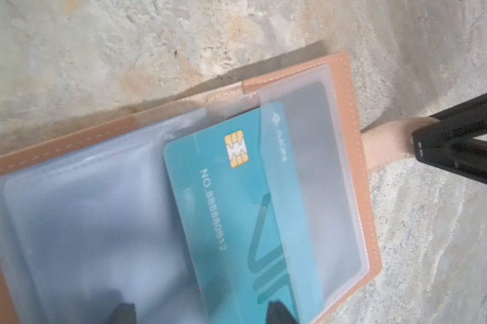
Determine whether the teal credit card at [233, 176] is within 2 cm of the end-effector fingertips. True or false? False
